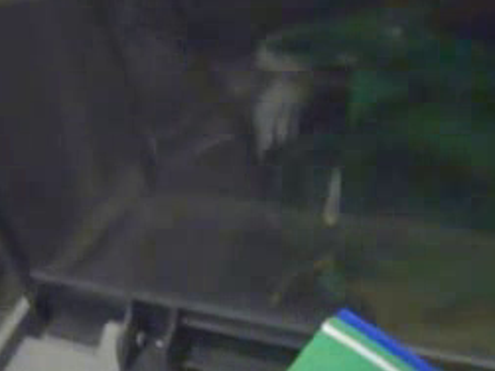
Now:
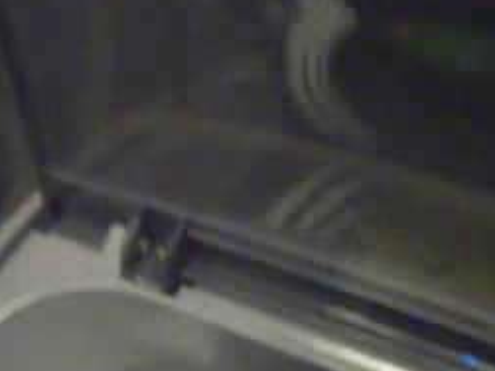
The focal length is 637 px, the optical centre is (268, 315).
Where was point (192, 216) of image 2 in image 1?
[184, 304]
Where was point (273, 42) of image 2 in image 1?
[239, 112]
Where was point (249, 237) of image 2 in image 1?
[246, 319]
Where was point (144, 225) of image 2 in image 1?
[138, 319]
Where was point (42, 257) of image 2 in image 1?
[40, 360]
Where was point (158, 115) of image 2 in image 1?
[133, 201]
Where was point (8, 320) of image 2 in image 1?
out of view
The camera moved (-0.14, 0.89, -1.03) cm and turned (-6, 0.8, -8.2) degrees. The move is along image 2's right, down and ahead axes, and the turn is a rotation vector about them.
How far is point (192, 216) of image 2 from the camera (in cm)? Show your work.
Match in image 1: (184, 304)
Lens distortion: too large to triangulate
Estimated depth ≈ 25.0 cm
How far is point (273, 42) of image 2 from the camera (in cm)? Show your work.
Match in image 1: (239, 112)
Lens distortion: too large to triangulate
Estimated depth ≈ 17.0 cm
